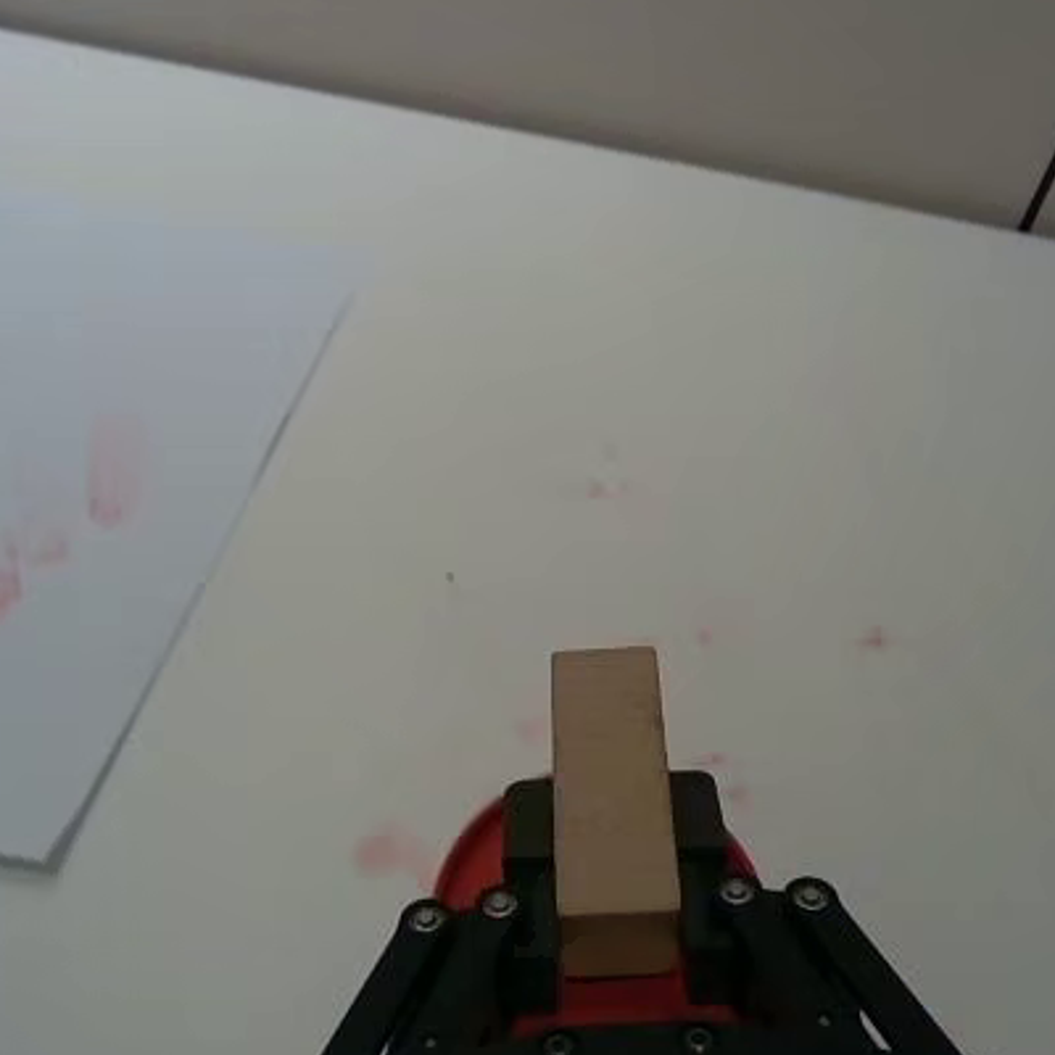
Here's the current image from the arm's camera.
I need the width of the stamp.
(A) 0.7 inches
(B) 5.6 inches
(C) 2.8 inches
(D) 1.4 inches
(A) 0.7 inches
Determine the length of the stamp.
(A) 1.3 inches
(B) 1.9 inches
(B) 1.9 inches
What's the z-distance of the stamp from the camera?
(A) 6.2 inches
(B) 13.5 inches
(A) 6.2 inches
